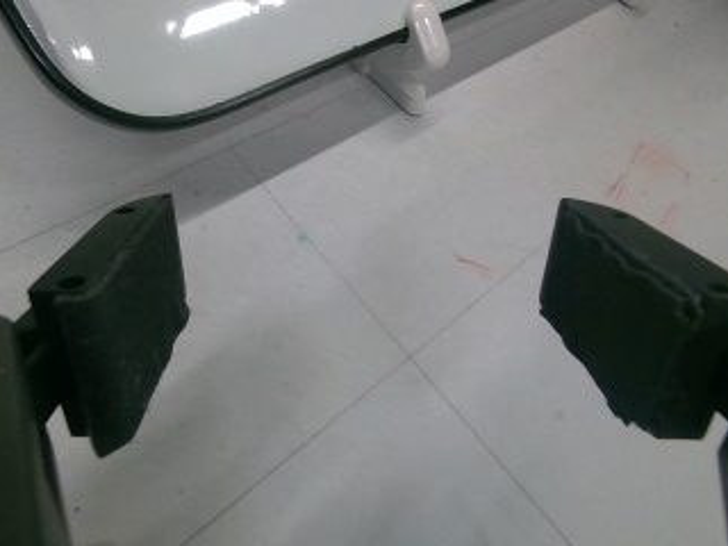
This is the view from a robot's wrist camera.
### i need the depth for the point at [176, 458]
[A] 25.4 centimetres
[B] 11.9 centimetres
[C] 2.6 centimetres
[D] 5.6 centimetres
[B]

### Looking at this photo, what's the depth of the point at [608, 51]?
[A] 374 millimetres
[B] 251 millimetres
[B]

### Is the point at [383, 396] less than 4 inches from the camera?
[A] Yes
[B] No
[B]

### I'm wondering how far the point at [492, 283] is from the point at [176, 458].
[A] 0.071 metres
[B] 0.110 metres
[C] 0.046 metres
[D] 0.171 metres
[B]

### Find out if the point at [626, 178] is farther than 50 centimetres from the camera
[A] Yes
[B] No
[B]

